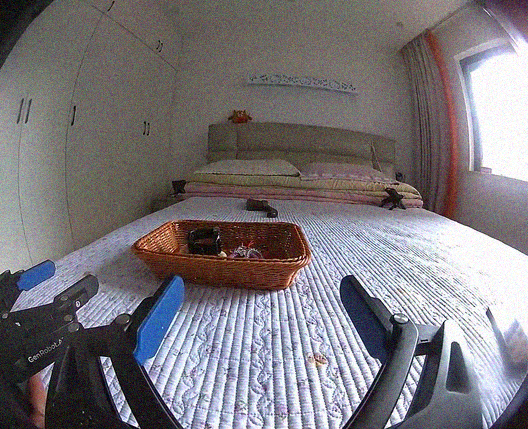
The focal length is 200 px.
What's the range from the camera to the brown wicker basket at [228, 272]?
28.2 cm

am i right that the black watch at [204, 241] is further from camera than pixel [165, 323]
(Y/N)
Y

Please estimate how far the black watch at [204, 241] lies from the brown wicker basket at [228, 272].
8.3 cm

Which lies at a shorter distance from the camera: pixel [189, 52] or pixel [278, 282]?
pixel [278, 282]

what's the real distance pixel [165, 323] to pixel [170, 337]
14.9 cm

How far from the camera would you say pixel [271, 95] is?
176.5 cm

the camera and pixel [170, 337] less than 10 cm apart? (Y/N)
N

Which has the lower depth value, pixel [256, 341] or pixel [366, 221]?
pixel [256, 341]

